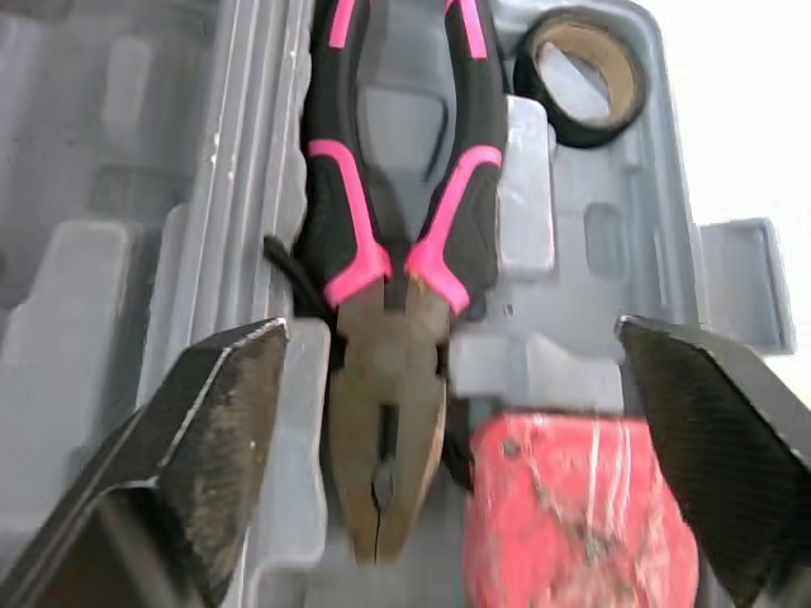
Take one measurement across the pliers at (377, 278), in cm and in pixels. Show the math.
Real span ≈ 4.5 cm
Edge pixels: (310, 275), (490, 285)
Apparent span = sqrt((490 - 310)^2 + (285 - 275)^2) = 180 px
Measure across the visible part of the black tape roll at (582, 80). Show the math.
Real span ≈ 4.1 cm
Edge pixels: (534, 27), (624, 127)
Apparent span = sqrt((624 - 534)^2 + (127 - 27)^2) = 135 px
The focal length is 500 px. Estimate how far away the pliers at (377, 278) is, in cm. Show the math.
Distance = focal length * real span / apparent span = 500 * 4.5 / 180 = 12.5 cm
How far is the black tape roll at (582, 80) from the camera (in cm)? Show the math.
Distance = focal length * real span / apparent span = 500 * 4.1 / 135 = 15.2 cm
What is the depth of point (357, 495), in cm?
10.9
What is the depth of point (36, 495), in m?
0.10
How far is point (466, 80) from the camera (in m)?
0.14
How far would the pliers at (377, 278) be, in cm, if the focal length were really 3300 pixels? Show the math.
Distance = focal length * real span / apparent span = 3300 * 4.5 / 180 = 82.5 cm
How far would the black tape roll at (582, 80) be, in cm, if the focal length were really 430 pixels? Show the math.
Distance = focal length * real span / apparent span = 430 * 4.1 / 135 = 13.1 cm
